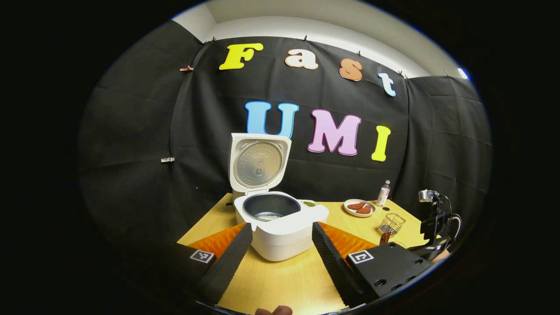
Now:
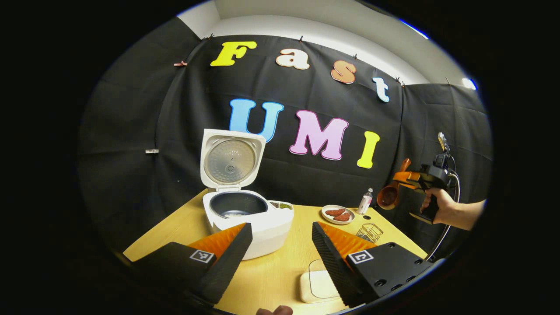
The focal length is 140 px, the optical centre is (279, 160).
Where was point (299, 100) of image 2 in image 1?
[313, 100]
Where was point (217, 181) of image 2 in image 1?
[246, 185]
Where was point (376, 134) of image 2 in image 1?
[387, 128]
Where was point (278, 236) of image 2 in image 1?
hidden
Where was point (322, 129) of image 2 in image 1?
[337, 127]
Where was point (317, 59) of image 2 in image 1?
[324, 58]
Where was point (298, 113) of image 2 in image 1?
[313, 112]
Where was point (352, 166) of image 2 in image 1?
[367, 160]
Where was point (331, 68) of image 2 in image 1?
[339, 67]
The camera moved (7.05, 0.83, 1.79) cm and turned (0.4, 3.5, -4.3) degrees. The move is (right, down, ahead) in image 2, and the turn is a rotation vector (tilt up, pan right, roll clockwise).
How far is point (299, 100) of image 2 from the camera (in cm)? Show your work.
Match in image 1: (313, 100)
Lens distortion: too large to triangulate
Depth ≈ 78.9 cm
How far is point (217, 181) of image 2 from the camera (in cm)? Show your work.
Match in image 1: (246, 185)
Lens distortion: too large to triangulate
Depth ≈ 47.9 cm
